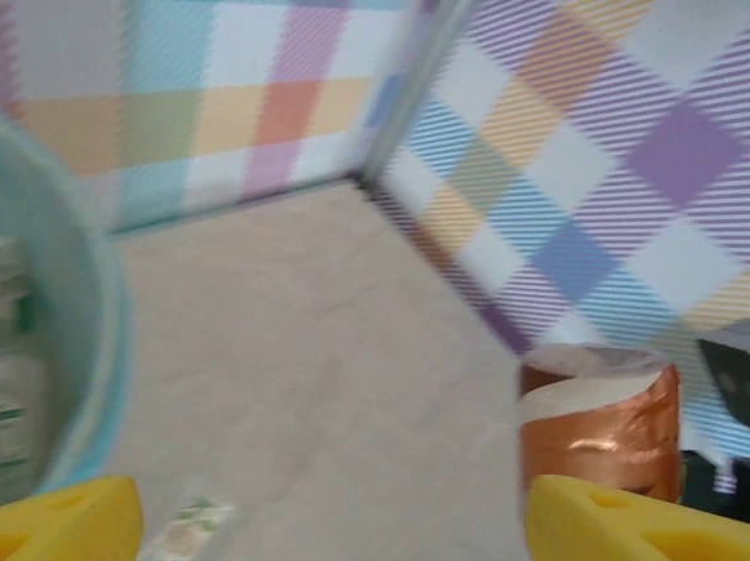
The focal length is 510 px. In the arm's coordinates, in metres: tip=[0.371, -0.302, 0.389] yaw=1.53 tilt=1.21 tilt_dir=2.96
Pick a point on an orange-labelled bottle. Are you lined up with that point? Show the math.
Orange-labelled bottle: pixel (598, 419)
Where the gripper would land if it went straight down: below the image
Error right in the image: about 0.118 m
Error up in the image: about 0.057 m
Image right, in the arm's axes = (cos(yaw), sin(yaw)) = (cos(1.53), sin(1.53)) = (0.041, 0.999)
Image up, in the arm's axes = (-sin(yaw), cos(yaw)) = (-0.999, 0.041)
Move = error right * image right + error up * image up = 0.118 * (0.041, 0.999) + 0.057 * (-0.999, 0.041) = (-0.052, 0.120) m
Goal = tip + move = (0.371, -0.302) + (-0.052, 0.120) = (0.319, -0.182) m
Distance to move = sqrt((-0.052)^2 + 0.120^2) = 0.131 m
Lined up (within 0.02 m)? 0.131 >= 0.02, so no
